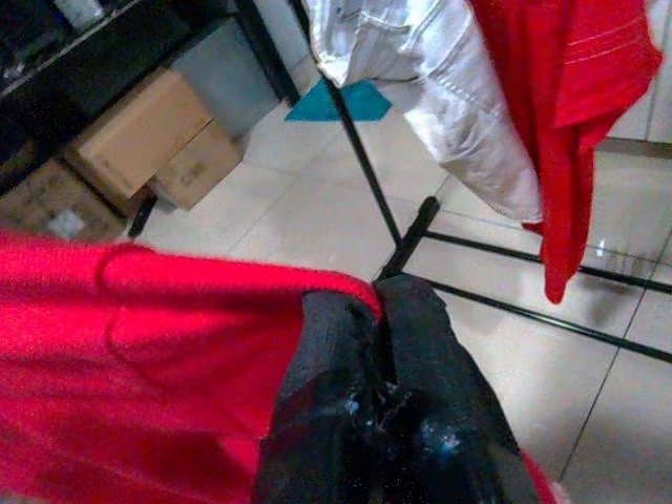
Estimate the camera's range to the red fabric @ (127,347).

About 10.0 centimetres.

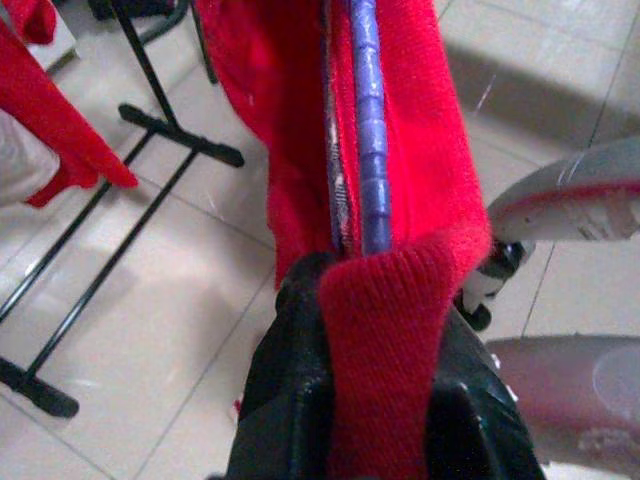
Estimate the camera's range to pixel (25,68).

About 55.5 centimetres.

